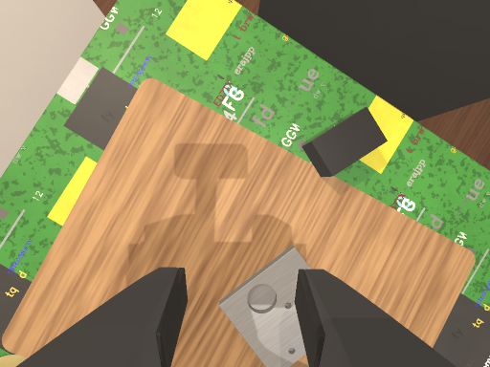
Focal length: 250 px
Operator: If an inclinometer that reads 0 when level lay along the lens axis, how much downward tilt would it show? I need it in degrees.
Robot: 87
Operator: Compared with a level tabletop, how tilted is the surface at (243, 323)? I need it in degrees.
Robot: 0
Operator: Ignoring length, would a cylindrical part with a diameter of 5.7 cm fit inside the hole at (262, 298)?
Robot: Nope.
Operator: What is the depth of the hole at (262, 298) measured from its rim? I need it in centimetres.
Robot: 0.6
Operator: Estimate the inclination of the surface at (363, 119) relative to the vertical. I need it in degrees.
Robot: 90
